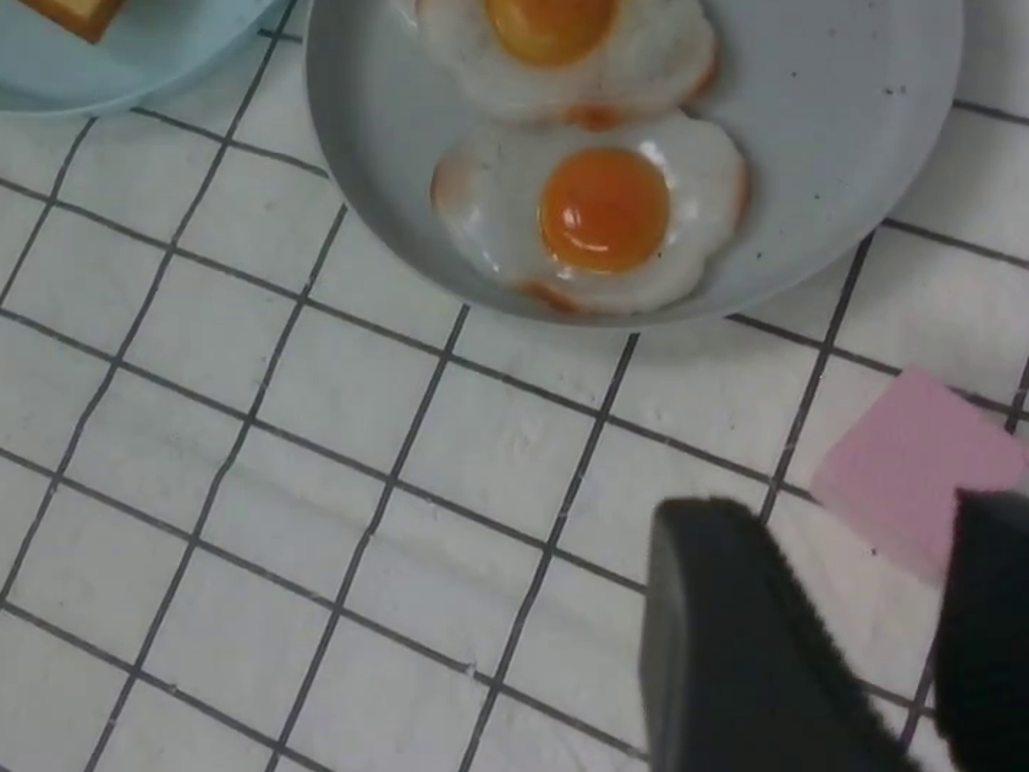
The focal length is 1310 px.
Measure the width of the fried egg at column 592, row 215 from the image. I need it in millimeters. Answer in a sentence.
From the image, the width of the fried egg at column 592, row 215 is estimated at 55mm.
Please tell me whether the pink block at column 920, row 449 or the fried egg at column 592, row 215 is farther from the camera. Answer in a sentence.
Checking the pink block at column 920, row 449 against the fried egg at column 592, row 215, the farther from the camera turns out to be the fried egg.
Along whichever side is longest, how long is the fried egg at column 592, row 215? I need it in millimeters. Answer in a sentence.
Lengthwise, the fried egg at column 592, row 215 comes in at around 84mm.
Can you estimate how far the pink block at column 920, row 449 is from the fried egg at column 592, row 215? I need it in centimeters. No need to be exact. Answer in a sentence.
The real-world distance between the fried egg at column 592, row 215 and the pink block at column 920, row 449 is approximately 11cm.
